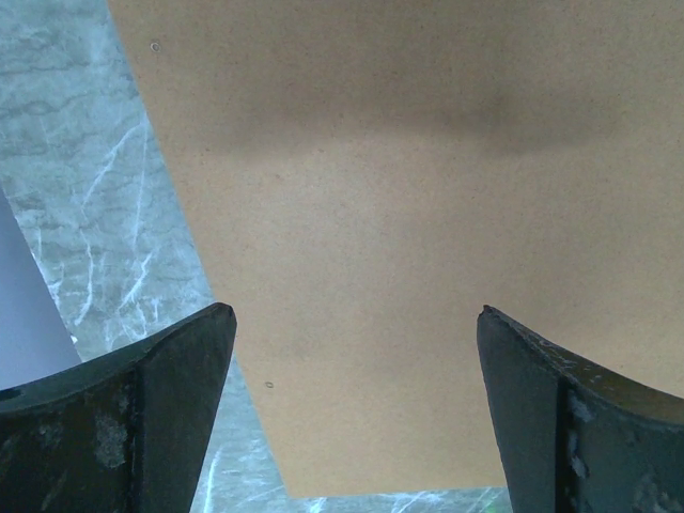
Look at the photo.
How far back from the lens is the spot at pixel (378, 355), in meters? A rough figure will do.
0.26 m
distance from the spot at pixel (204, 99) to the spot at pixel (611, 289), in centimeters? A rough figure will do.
21 cm
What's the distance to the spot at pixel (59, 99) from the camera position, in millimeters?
199 mm
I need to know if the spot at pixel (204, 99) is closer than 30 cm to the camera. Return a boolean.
true
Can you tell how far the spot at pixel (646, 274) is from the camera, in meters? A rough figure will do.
0.22 m
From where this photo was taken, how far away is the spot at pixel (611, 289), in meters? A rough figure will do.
0.22 m
